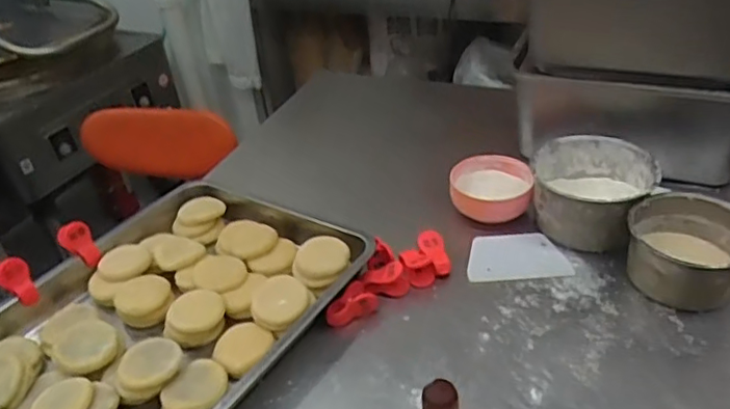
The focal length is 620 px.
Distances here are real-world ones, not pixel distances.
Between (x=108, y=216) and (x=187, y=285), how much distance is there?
161.3cm

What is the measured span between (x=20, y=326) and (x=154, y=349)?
245 millimetres

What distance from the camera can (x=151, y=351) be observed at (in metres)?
0.645

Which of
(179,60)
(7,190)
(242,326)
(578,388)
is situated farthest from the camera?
(179,60)

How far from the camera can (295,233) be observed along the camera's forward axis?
2.679 ft

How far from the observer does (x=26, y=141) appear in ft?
5.065

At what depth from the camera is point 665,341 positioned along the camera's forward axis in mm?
663

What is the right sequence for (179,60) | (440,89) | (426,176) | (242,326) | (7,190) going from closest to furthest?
(242,326), (426,176), (440,89), (7,190), (179,60)

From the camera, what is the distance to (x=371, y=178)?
3.489 ft

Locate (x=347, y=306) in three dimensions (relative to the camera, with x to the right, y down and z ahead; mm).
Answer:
(-20, 117, 710)

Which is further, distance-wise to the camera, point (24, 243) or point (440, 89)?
point (24, 243)

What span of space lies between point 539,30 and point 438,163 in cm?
25.6

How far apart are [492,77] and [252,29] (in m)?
0.725

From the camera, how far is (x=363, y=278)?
740mm

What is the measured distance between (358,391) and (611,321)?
291mm

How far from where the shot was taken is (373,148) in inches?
43.06

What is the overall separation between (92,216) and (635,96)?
192.0 cm

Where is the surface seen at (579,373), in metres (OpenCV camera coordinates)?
(0.219, 0.172, 0.634)

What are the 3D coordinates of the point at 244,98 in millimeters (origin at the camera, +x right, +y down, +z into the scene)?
(-410, -364, 2127)

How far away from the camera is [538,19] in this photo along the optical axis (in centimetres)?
85.5

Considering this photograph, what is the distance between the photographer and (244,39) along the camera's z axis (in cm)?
189.3

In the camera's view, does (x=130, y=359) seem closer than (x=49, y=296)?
Yes

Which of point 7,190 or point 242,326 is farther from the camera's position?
point 7,190
